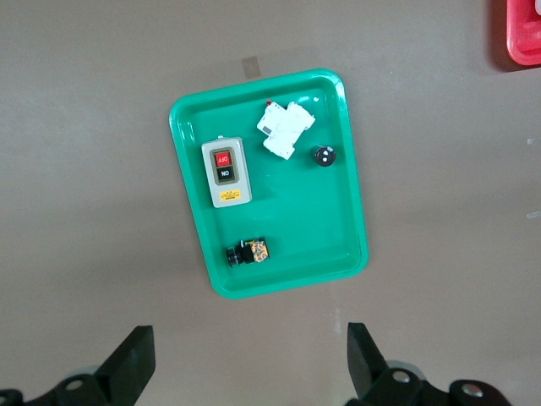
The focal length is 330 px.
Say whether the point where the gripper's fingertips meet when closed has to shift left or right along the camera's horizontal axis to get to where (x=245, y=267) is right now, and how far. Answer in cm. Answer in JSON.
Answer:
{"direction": "left", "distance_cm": 3.7}

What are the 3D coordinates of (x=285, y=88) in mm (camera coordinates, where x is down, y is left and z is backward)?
(-177, -18, -489)

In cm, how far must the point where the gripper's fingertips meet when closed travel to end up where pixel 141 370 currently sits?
5.3

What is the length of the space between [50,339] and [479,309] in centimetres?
78.7

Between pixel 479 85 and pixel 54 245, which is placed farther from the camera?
pixel 54 245

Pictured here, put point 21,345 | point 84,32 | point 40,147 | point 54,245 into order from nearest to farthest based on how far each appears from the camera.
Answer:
point 84,32
point 40,147
point 54,245
point 21,345

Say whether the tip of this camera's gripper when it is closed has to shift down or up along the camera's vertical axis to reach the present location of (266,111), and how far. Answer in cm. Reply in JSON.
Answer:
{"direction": "up", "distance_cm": 20.1}

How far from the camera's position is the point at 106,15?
475 mm

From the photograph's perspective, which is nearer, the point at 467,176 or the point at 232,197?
the point at 232,197

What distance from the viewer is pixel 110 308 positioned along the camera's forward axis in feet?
1.902

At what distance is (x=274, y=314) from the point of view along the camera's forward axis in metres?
0.589

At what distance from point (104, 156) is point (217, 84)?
215mm

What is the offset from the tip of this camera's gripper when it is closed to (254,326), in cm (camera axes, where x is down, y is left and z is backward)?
(15.4, 2.3, -42.9)

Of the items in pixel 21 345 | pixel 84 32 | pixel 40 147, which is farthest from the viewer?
pixel 21 345

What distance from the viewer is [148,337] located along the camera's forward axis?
0.477 feet

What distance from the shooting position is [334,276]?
550 millimetres

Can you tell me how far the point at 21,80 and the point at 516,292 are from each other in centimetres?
89.8

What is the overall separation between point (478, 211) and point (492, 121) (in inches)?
5.88

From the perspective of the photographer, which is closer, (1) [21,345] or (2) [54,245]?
(2) [54,245]

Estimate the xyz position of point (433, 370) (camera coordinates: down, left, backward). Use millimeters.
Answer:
(313, -307, -623)

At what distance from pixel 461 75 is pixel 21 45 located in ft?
2.185

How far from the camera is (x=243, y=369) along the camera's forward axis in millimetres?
614

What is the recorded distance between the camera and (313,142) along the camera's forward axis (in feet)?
1.711

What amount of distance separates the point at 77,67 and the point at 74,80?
0.020 m

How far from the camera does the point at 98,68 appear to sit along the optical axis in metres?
0.490

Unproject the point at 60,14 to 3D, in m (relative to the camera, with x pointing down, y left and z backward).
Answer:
(-0.279, 0.310, -0.473)

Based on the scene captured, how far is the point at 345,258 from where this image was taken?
560 millimetres
